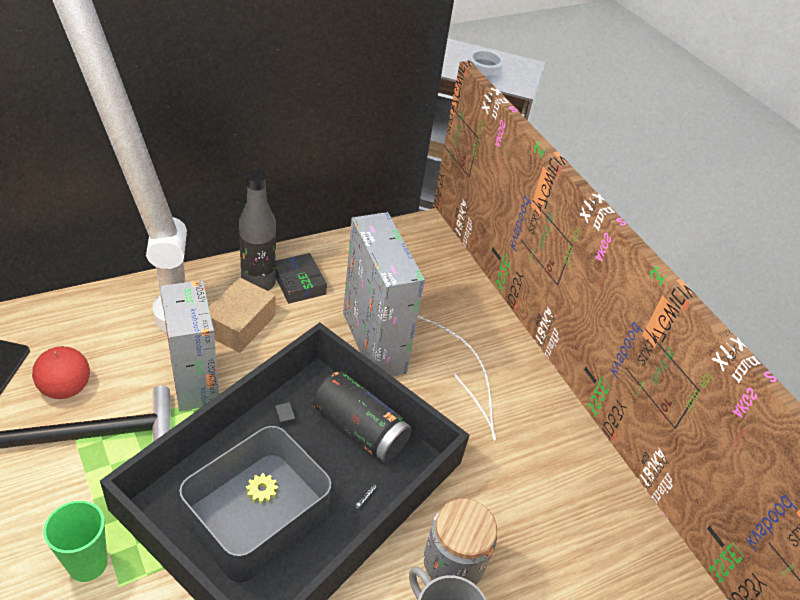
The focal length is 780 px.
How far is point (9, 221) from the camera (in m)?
1.30
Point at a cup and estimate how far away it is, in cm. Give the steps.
Position in the image: (75, 534)
Opposite edges: (71, 501), (78, 580)
Size in the image = sqrt((78 - 71)^2 + (580 - 501)^2) = 79 px
Actual size ≈ 10.3 cm
Depth = focal length * actual size / size in the image = 780 * 10.3 / 79 = 101.7 cm
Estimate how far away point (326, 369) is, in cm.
126.3
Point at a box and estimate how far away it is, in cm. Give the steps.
Position in the image: (300, 278)
Opposite edges: (278, 283), (320, 273)
Size in the image = sqrt((320 - 278)^2 + (283 - 273)^2) = 43 px
Actual size ≈ 7.6 cm
Depth = focal length * actual size / size in the image = 780 * 7.6 / 43 = 137.9 cm
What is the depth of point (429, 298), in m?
1.41
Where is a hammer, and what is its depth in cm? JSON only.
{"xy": [98, 426], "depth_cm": 111.6}
